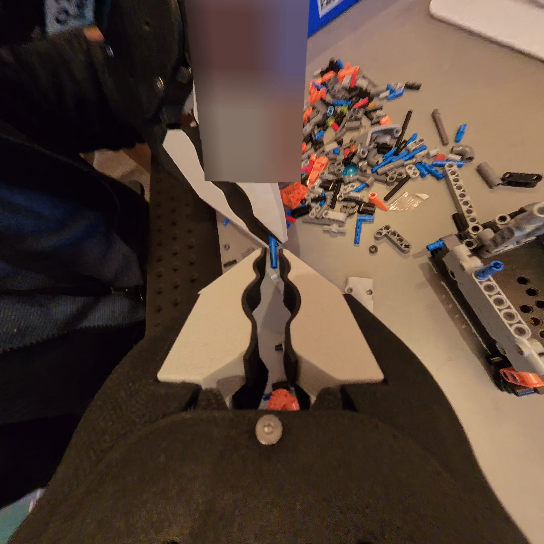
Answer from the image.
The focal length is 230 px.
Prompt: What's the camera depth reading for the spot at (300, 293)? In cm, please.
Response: approx. 9.5 cm

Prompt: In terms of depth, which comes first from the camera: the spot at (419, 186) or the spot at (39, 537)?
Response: the spot at (39, 537)

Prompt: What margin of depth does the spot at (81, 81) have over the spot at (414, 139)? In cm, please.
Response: approx. 8.2 cm

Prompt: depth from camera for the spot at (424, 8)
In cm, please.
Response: approx. 27.8 cm

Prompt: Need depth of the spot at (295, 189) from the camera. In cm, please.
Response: approx. 25.3 cm

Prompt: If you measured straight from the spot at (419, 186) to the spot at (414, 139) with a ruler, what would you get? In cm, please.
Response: approx. 5.2 cm

